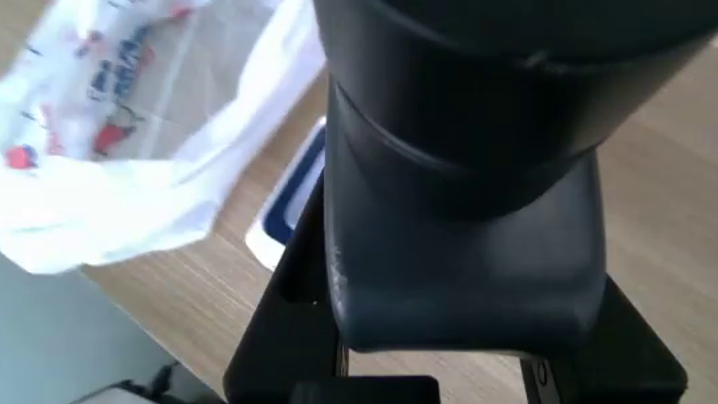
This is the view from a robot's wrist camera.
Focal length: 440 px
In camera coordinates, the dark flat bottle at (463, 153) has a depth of 4.8 cm.
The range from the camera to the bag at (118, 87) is 40.3 cm.
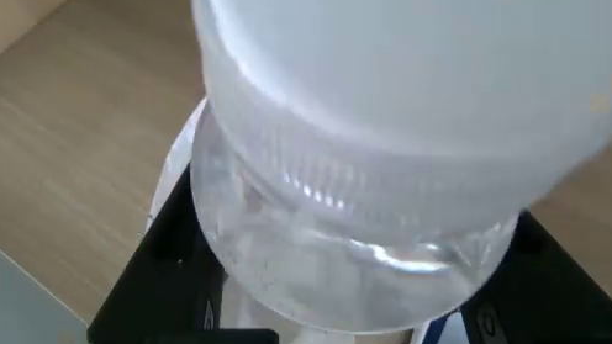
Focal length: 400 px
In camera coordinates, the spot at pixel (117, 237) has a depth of 42.6 cm.
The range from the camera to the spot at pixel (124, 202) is 44.3 cm.
